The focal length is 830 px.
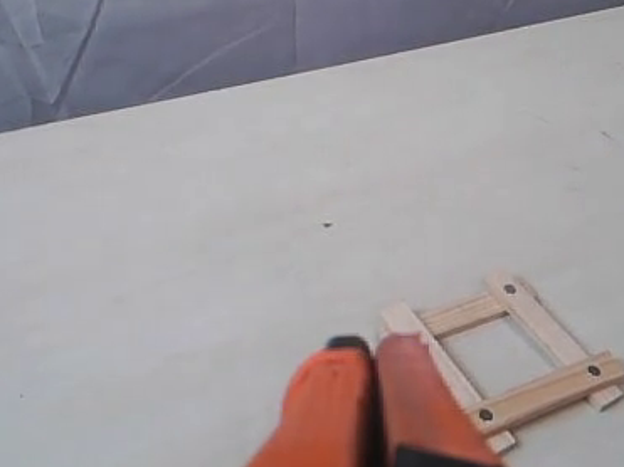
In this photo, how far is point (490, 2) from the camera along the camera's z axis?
35.70 inches

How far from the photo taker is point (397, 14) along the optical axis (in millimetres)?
877

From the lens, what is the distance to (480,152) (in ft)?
2.146

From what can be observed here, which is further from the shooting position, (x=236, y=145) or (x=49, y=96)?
(x=49, y=96)

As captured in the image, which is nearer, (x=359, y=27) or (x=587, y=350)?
(x=587, y=350)

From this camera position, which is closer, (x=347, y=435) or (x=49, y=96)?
(x=347, y=435)

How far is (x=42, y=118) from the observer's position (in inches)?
32.56

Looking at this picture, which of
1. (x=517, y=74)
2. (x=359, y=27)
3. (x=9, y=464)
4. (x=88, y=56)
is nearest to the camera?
(x=9, y=464)

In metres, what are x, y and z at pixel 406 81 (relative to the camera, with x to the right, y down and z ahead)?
(0.084, -0.136, 0.727)

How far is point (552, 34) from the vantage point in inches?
31.30

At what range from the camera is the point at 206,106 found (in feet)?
2.277

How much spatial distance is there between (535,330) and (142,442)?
0.237m

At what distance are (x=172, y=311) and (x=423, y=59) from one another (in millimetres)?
361

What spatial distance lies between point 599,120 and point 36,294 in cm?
46.4

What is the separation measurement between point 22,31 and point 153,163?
22.3 centimetres

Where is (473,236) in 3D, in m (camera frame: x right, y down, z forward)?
(0.115, 0.002, 0.583)

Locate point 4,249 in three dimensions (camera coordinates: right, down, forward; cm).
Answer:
(-20.3, 1.0, 57.0)

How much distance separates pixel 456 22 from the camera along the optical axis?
0.912 metres

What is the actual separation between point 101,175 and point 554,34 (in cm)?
45.6

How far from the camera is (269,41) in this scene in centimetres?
85.0

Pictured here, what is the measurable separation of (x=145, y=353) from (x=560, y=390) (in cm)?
24.4

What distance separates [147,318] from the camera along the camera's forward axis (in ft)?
1.730

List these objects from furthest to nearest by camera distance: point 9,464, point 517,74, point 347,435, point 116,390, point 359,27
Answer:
point 359,27 → point 517,74 → point 116,390 → point 9,464 → point 347,435
